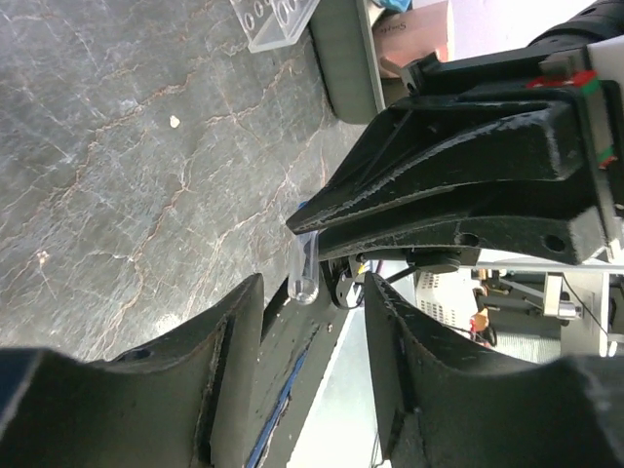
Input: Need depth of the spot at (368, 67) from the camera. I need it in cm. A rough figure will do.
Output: Roughly 35 cm
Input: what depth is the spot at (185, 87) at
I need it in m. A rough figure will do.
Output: Roughly 0.22 m
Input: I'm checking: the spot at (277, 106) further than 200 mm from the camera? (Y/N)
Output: Y
